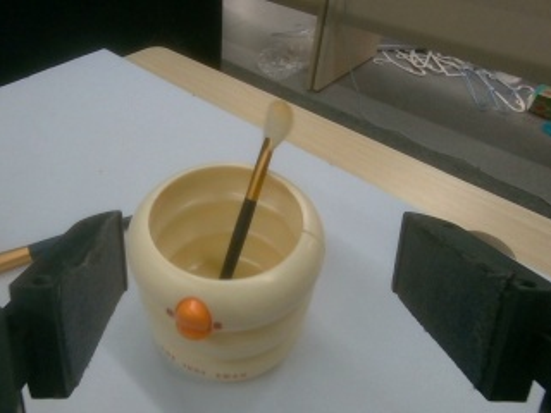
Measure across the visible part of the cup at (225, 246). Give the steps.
Real size: about 12.0 cm
Opposite edges: (184, 369), (251, 170)
Size in the image = sqrt((251 - 184)^2 + (369 - 170)^2) = 210 px
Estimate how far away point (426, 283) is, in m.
0.087
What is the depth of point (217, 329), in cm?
16.7
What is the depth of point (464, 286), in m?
0.074
